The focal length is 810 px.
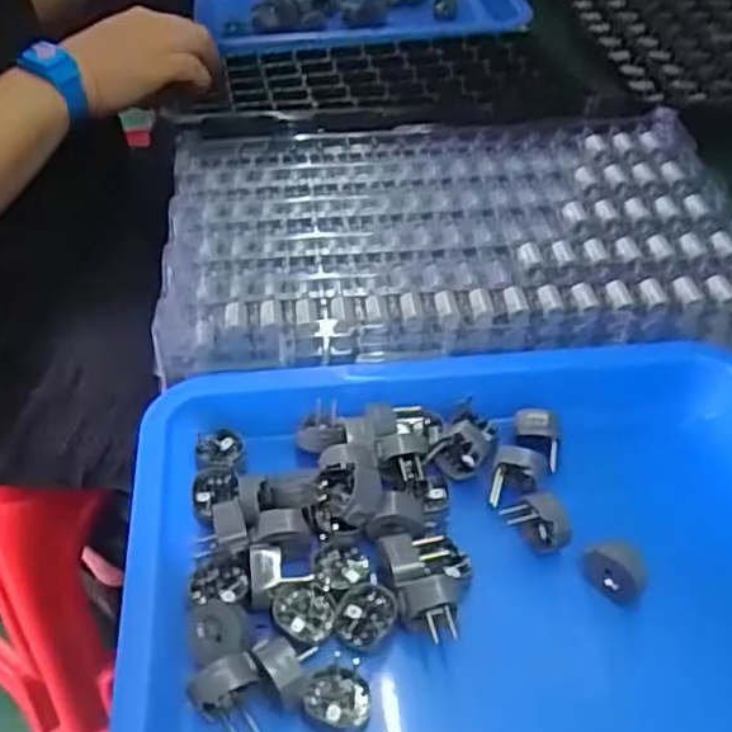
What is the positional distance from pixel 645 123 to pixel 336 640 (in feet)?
1.523

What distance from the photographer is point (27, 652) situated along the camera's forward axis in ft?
3.198

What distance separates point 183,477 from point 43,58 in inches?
14.72

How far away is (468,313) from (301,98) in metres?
0.296

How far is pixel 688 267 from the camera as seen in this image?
0.496 m

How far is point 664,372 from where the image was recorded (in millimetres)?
453

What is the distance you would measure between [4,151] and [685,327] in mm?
470

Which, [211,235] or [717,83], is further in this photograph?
[717,83]

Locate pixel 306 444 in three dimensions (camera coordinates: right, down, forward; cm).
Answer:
(-3.1, 4.1, 42.1)

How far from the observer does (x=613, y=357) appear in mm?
456

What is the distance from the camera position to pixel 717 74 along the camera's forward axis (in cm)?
78.6

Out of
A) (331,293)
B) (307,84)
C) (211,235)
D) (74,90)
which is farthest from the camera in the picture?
(307,84)

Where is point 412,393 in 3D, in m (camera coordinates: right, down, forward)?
(0.025, 0.015, 0.441)

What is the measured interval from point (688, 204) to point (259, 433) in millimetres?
317

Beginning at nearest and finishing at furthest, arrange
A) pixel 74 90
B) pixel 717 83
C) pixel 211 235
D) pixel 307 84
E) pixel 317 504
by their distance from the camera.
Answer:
pixel 317 504 → pixel 211 235 → pixel 74 90 → pixel 307 84 → pixel 717 83

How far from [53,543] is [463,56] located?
0.681 metres

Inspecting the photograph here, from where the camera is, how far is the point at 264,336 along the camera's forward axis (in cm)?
45.0

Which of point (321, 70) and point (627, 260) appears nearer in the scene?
point (627, 260)

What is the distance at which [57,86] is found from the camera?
61.9cm

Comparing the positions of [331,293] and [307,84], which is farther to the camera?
[307,84]

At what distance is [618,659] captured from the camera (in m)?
0.390

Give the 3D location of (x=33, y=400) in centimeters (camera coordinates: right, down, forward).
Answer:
(-26.6, 2.8, 63.7)

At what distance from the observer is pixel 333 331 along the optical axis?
1.464 ft
